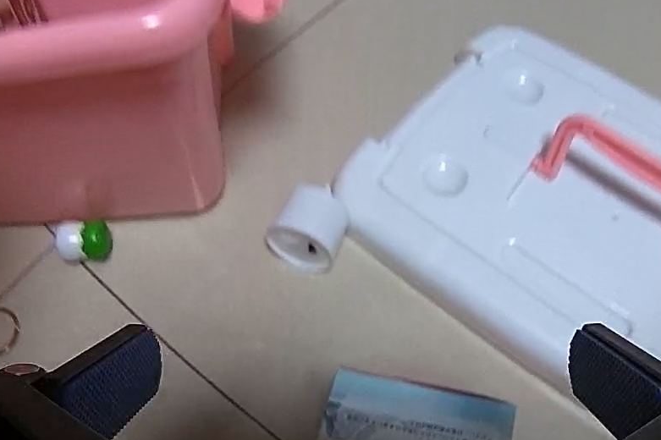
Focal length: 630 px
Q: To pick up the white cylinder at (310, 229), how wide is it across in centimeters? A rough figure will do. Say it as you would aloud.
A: Three centimetres.
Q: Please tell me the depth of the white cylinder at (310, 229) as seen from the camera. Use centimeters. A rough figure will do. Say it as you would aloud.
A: Thirty-one centimetres.
